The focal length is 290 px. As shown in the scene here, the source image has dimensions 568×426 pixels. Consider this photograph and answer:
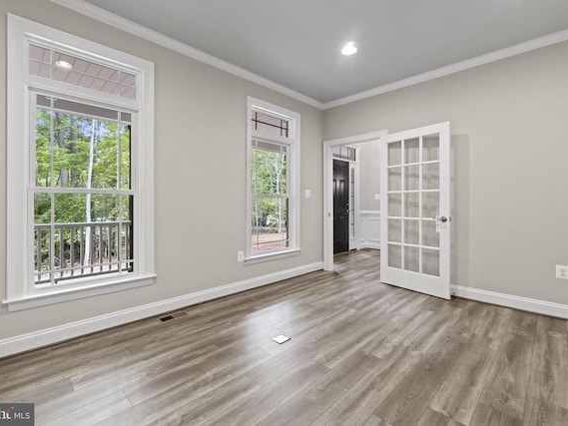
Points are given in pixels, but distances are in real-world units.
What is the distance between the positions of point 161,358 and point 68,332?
94 centimetres

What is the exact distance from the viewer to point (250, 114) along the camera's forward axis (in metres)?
3.78

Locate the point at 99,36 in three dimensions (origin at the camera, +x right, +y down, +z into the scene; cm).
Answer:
(-165, -158, 257)

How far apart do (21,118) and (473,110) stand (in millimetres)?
4467

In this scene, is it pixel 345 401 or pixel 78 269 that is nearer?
pixel 345 401

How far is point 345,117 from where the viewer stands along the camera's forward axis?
464 centimetres

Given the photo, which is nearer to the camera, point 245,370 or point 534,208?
point 245,370

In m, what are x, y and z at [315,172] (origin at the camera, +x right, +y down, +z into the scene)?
(0.54, -0.69, 4.84)

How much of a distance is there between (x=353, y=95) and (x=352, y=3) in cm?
209

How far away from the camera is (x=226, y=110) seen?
3521 millimetres

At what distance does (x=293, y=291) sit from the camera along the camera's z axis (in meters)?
3.70

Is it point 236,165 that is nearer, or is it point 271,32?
point 271,32

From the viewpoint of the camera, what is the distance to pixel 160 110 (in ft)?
9.70

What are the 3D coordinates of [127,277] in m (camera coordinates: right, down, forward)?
(-1.52, 0.63, 2.78)

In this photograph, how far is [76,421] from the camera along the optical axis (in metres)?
1.50

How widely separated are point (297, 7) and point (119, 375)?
3.18 meters

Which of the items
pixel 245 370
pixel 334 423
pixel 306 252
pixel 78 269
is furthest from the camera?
pixel 306 252

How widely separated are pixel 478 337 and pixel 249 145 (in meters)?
3.18

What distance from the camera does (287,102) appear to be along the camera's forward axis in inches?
171

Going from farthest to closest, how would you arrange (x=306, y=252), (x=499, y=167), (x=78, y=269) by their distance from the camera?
(x=306, y=252) → (x=499, y=167) → (x=78, y=269)

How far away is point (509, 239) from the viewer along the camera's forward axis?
3.17 m

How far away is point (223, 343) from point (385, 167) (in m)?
3.08

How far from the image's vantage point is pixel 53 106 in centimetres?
241
